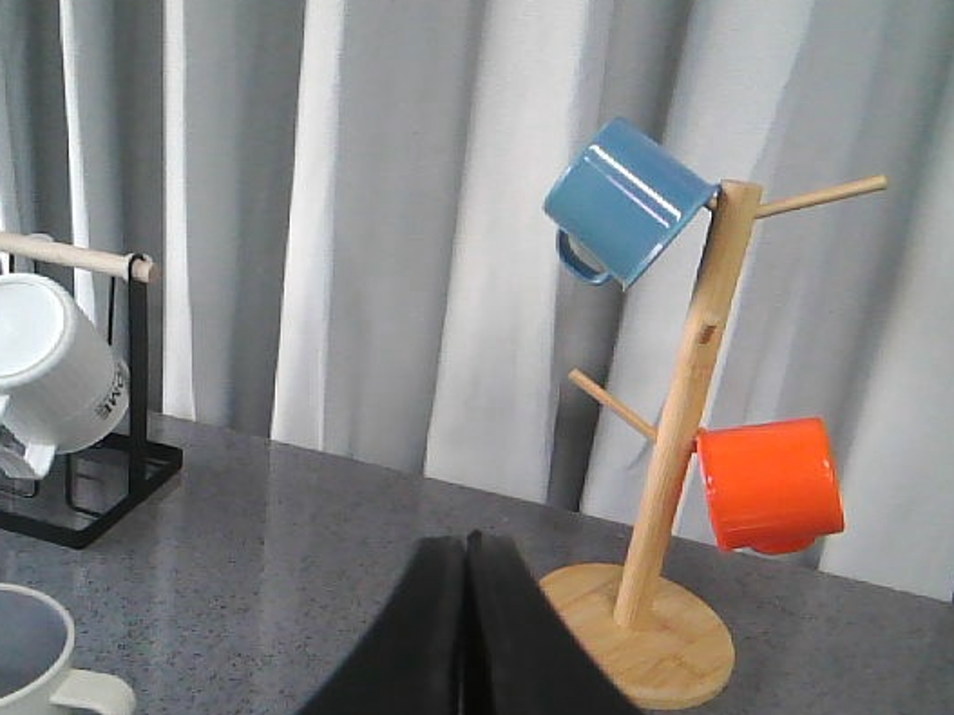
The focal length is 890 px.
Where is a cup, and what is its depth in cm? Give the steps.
Location: (625, 198)
Endpoints: (565, 266), (666, 152)
Apparent size = sqrt((666 - 565)**2 + (266 - 152)**2) = 152 px
True size ~ 8.6 cm
Distance = focal length * true size / apparent size = 890 * 8.6 / 152 = 50.4 cm
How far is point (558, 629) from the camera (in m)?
0.09
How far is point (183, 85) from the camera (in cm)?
67.2
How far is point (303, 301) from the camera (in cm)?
70.8
